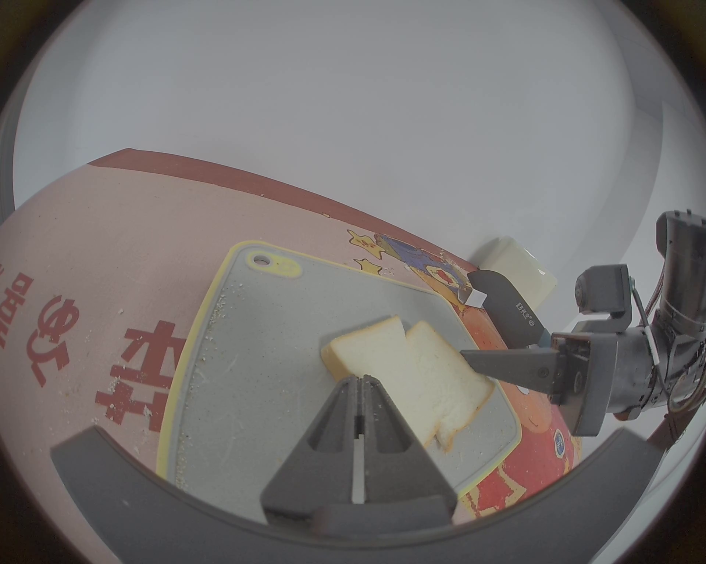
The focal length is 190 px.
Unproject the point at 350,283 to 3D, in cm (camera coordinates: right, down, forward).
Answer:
(0.0, 0.3, 17.3)

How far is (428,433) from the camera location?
3.23 inches

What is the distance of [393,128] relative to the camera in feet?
0.995

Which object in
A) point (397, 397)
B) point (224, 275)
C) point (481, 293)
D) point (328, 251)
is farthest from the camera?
point (481, 293)

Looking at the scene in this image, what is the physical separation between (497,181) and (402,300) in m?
0.509

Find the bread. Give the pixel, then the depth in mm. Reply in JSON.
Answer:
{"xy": [412, 368], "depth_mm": 113}

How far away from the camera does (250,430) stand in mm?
61

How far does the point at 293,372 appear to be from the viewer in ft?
0.296

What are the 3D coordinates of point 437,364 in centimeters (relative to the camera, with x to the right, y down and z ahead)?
(6.4, 6.2, 12.8)

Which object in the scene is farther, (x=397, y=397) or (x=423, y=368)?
(x=423, y=368)

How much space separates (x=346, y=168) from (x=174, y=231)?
1.016 feet

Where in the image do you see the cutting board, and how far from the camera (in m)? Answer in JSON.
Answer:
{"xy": [243, 346], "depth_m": 0.087}

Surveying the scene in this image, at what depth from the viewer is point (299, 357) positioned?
0.098 metres

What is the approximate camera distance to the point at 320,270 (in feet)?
0.546

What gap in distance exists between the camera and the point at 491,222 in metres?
0.499

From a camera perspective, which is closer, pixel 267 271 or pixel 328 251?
pixel 267 271

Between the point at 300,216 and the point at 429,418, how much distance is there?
0.250 meters

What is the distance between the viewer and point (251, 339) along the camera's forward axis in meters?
0.092

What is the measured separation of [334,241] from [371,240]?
0.081 meters
